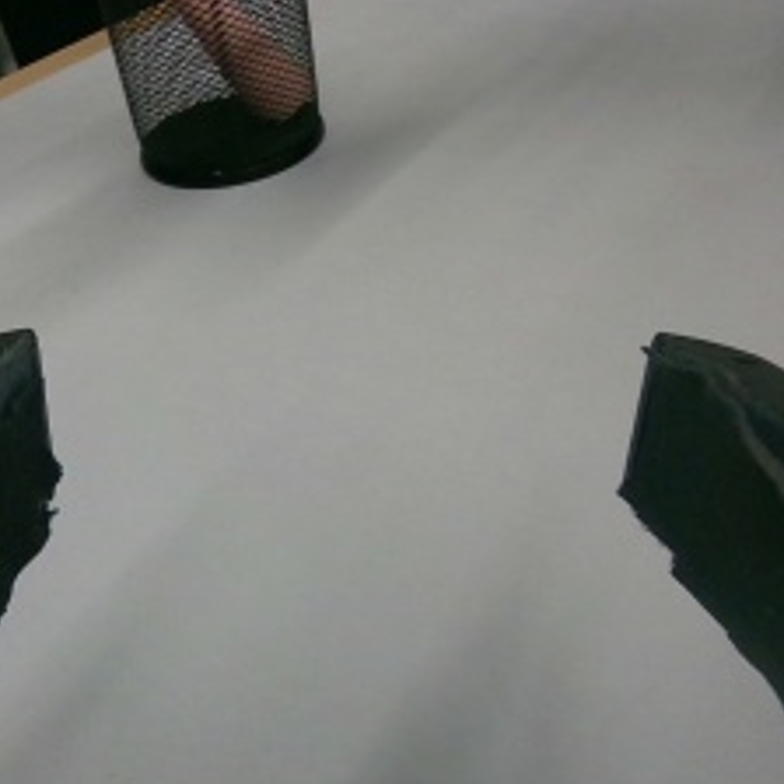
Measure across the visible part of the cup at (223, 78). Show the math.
Real size: about 7.7 cm
Opposite edges: (123, 92), (314, 66)
Apparent size = sqrt((314 - 123)^2 + (92 - 66)^2) = 193 px
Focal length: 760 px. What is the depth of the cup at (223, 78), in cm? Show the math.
Distance from the camera = focal length * real size / apparent size = 760 * 7.7 / 193 = 30.3 cm
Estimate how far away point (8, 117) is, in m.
0.416
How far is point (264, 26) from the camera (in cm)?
28.0
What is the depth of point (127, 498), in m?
0.194
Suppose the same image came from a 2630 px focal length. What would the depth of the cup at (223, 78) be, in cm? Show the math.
Distance from the camera = focal length * real size / apparent size = 2630 * 7.7 / 193 = 104.9 cm
